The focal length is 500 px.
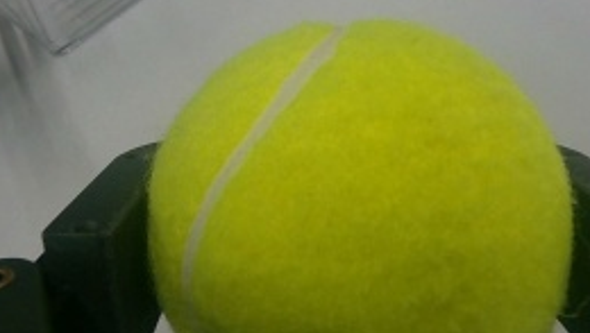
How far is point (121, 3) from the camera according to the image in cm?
26.6

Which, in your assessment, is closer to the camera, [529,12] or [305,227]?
[305,227]

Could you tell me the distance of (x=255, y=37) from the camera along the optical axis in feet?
0.76

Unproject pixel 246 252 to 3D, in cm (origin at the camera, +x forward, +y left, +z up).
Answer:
(6.6, 0.6, -1.2)

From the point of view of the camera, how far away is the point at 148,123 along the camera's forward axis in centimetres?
23.0

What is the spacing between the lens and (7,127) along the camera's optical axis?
0.26 metres

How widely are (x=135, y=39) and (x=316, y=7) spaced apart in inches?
3.77

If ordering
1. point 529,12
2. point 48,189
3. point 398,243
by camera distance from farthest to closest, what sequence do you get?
point 48,189 → point 529,12 → point 398,243

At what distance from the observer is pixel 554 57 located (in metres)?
0.18

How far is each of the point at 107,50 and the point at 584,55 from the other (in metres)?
0.22

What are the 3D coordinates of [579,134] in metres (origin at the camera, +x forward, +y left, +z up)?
(0.168, -0.099, 0.011)

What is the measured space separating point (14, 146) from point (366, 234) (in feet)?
0.79

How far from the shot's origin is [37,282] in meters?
0.07

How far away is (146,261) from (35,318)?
2.2 centimetres

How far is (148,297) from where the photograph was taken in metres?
0.08

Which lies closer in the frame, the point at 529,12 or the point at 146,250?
the point at 146,250

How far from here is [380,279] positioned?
0.212 feet

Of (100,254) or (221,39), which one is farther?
(221,39)

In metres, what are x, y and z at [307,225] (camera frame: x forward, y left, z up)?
(0.065, -0.002, -0.008)

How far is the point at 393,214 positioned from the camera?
2.55 inches

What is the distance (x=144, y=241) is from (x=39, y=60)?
232 millimetres

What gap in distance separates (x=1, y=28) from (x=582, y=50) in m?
0.30

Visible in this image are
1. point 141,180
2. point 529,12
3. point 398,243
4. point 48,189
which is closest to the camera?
point 398,243
